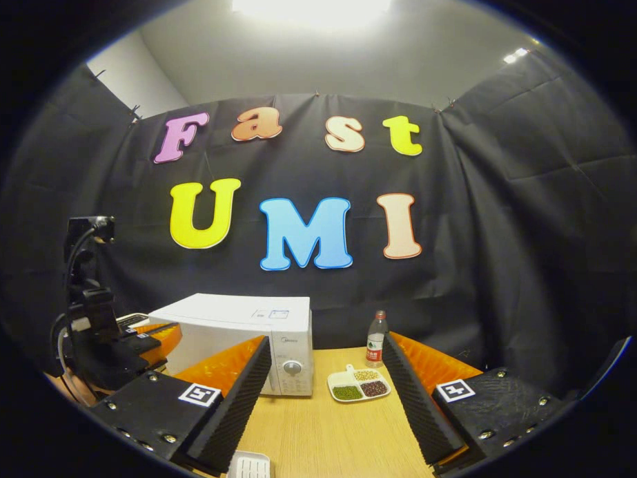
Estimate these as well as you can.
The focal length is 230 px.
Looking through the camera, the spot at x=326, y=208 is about 0.863 metres away.
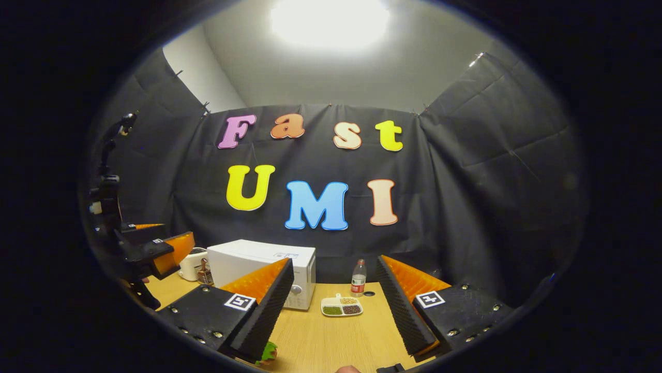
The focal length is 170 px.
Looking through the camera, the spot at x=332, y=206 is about 0.924 metres away.
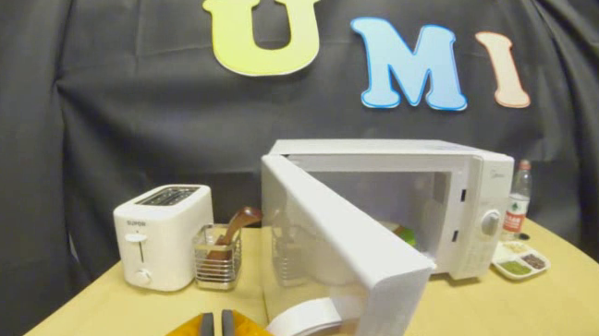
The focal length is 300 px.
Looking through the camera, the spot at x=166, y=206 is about 0.464 metres away.
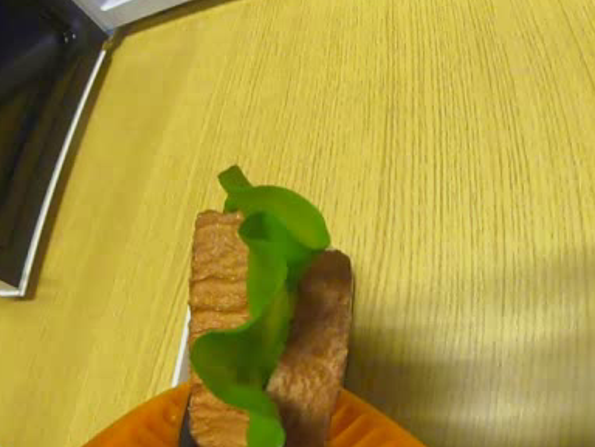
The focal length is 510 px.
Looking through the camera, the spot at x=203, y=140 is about 0.365 metres away.
